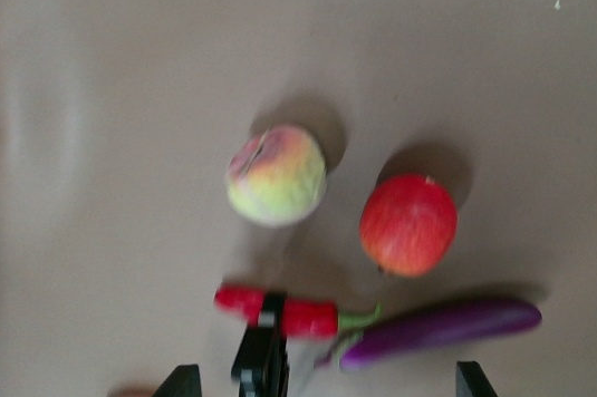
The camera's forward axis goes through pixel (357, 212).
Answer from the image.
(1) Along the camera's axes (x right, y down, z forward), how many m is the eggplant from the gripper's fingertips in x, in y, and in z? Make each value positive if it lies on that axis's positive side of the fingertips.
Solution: (0.125, 0.036, 0.231)
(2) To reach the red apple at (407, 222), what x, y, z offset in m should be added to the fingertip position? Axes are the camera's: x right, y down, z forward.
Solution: (0.047, -0.053, 0.149)
